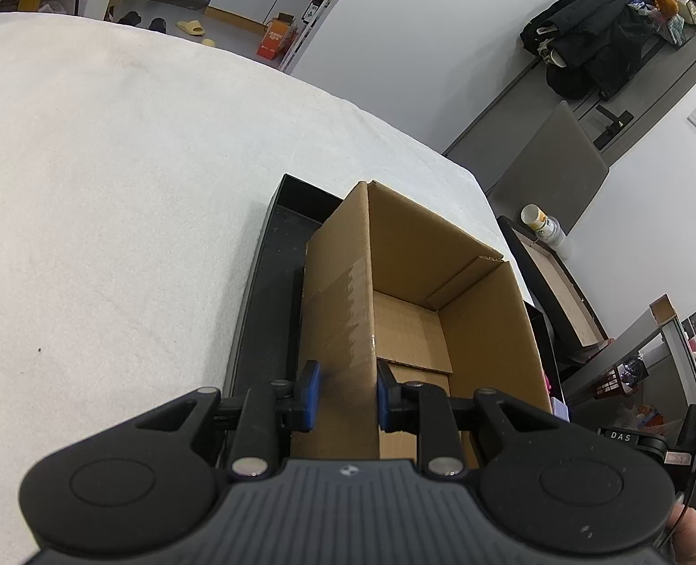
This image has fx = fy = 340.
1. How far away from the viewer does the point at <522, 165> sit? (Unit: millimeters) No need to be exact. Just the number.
778
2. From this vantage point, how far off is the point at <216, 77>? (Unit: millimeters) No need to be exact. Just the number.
409
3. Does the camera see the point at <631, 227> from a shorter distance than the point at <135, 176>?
no
